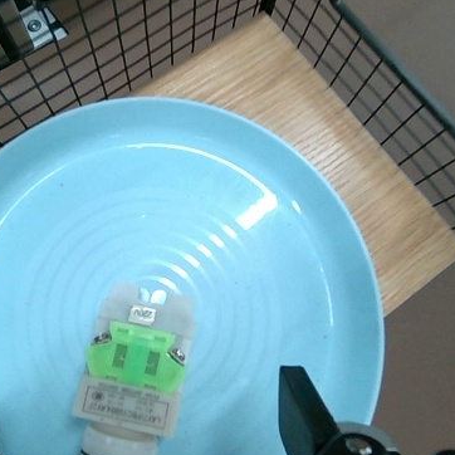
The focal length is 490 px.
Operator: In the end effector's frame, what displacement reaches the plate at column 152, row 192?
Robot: 3 mm to the right / 58 mm up / 65 mm forward.
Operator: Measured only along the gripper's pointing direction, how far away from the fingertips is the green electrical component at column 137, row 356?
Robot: 10 mm.
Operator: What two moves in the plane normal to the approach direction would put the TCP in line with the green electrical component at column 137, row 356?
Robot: 1 mm to the left / 4 mm up.
